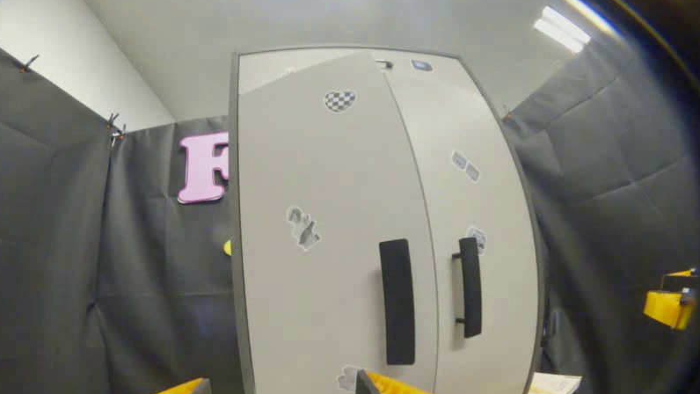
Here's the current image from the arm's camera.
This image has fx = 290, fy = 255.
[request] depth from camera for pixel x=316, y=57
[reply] 60.1 centimetres.
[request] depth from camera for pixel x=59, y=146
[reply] 67.3 centimetres.
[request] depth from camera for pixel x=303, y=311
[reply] 39.9 centimetres.
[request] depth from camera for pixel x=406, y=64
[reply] 62.2 centimetres.
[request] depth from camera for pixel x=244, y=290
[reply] 41.1 centimetres.
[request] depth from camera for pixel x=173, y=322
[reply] 79.4 centimetres.
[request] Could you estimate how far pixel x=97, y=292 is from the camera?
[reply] 71.8 centimetres.
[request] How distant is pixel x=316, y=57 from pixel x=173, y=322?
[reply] 109.5 centimetres.
